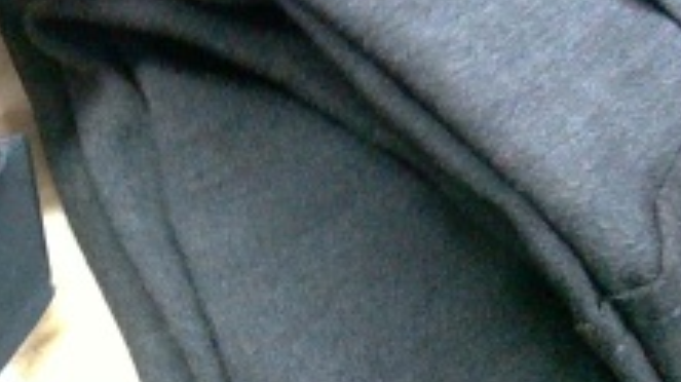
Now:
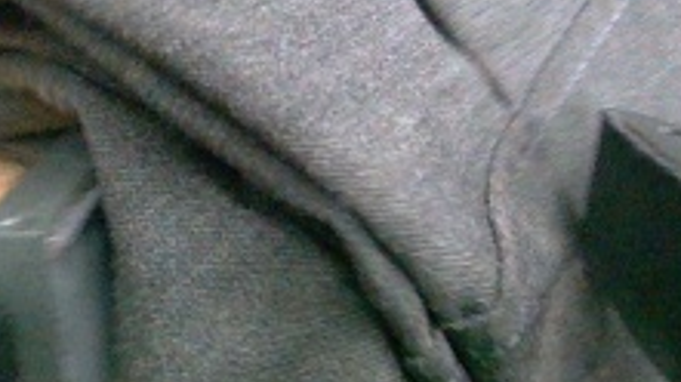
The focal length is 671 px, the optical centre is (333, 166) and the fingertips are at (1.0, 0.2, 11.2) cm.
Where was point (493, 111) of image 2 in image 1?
out of view
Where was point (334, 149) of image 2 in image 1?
[518, 143]
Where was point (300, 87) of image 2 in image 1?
[493, 89]
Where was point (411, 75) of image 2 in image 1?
[588, 72]
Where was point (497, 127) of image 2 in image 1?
out of view
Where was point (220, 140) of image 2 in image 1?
[423, 132]
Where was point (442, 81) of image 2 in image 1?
[624, 71]
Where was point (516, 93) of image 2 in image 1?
out of view
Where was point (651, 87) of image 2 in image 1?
out of view
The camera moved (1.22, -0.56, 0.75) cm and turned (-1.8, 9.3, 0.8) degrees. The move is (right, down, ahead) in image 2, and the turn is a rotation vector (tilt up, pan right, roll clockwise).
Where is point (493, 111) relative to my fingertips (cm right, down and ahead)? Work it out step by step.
Same point in image 1: out of view, so can't triangulate
Depth ≈ 9.4 cm
Right of the camera = (x - centre x) · depth / focal length = (493 - 333) · 9.4 / 671 = 2.2 cm
Down from the camera = (y - centre y) · depth / focal length = (111 - 166) · 9.4 / 671 = -0.8 cm
From the fingertips = (right, down, depth) - fingertips = (2.2, -0.8, 9.4) - (1.0, 0.2, 11.2) = (1.2, -1.0, -1.8) cm
Between the fingers? maybe
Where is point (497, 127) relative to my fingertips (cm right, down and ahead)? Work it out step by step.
Same point in image 1: out of view, so can't triangulate
Depth ≈ 9.4 cm
Right of the camera = (x - centre x) · depth / focal length = (497 - 333) · 9.4 / 671 = 2.3 cm
Down from the camera = (y - centre y) · depth / focal length = (127 - 166) · 9.4 / 671 = -0.5 cm
From the fingertips = (right, down, depth) - fingertips = (2.3, -0.5, 9.4) - (1.0, 0.2, 11.2) = (1.3, -0.7, -1.8) cm
Between the fingers? maybe
